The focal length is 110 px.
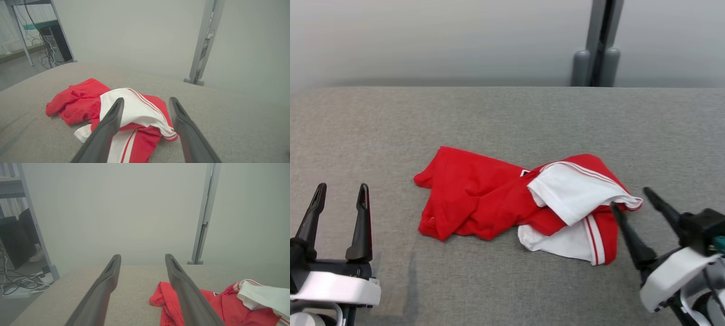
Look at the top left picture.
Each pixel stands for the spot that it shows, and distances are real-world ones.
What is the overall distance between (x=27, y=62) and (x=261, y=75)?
2635mm

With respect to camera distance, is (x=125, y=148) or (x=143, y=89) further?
(x=143, y=89)

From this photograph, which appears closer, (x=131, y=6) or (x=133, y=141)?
(x=133, y=141)

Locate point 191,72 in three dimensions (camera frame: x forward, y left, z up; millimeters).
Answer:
(650, -271, 108)

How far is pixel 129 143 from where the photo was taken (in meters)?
0.184

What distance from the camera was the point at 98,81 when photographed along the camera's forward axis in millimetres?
402

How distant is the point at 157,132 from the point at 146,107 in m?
0.044

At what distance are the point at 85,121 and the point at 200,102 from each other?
11.63 inches

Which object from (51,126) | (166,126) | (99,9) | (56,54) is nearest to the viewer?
(166,126)

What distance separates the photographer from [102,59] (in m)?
0.856

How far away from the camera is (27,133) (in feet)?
0.783

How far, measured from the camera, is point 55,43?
132.5 centimetres

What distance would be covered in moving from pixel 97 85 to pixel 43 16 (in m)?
2.357

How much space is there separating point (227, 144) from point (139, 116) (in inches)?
7.00

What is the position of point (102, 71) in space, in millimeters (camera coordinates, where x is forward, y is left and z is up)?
(473, 181, 81)

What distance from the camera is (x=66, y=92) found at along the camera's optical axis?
264 millimetres

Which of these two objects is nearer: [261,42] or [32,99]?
[32,99]

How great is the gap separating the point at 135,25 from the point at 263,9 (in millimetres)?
564

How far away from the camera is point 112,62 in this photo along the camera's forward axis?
0.835m

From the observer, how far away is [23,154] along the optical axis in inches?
7.95

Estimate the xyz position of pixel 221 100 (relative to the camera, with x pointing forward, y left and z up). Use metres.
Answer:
(0.316, -0.220, -0.027)

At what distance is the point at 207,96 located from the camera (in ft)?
1.080

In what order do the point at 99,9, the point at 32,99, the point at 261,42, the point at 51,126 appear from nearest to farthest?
the point at 51,126, the point at 32,99, the point at 261,42, the point at 99,9
